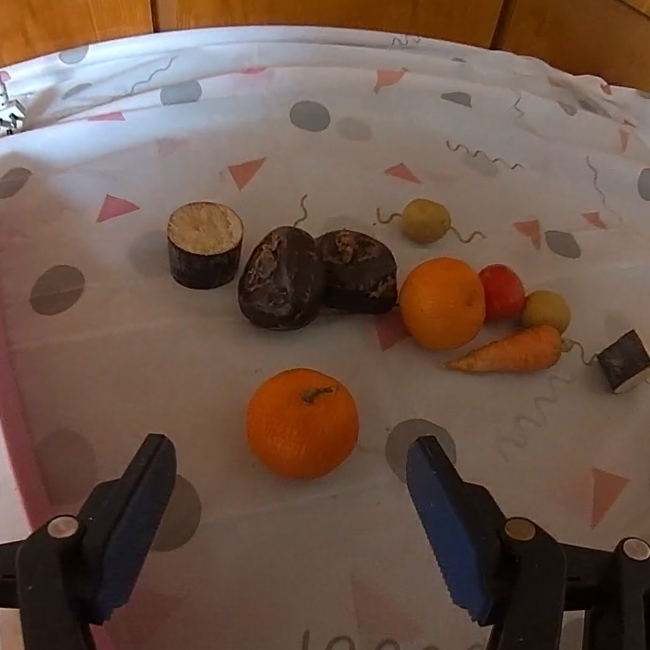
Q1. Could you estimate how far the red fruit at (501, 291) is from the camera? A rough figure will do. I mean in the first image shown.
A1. Approximately 19 cm.

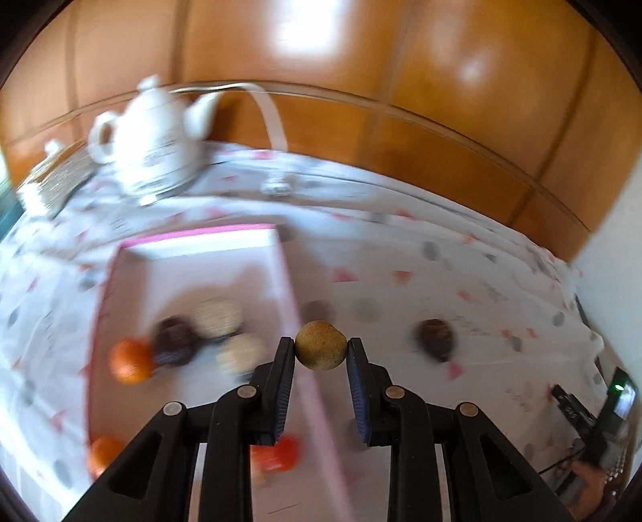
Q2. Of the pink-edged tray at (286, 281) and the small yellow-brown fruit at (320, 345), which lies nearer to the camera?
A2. The small yellow-brown fruit is nearer.

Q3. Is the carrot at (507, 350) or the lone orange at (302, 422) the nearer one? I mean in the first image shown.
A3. I'd say the lone orange.

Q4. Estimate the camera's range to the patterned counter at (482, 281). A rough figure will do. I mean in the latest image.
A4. 34 cm from the camera.

